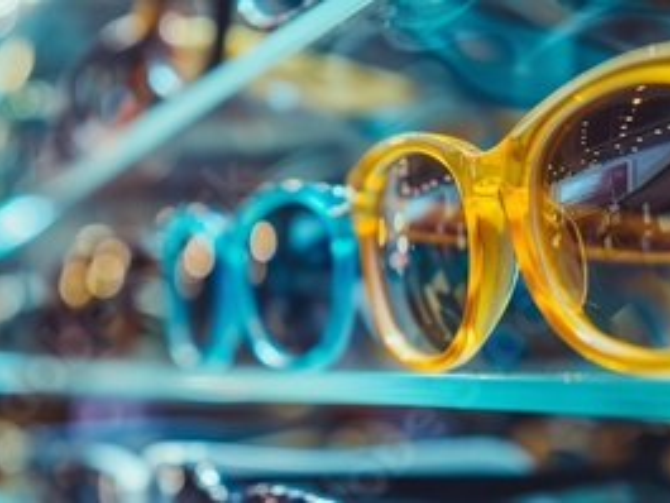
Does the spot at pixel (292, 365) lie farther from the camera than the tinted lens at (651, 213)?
yes
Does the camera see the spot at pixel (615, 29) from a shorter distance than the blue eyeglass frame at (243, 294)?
yes
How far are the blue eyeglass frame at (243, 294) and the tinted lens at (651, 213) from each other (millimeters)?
It's about 212 mm.
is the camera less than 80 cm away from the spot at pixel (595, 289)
yes
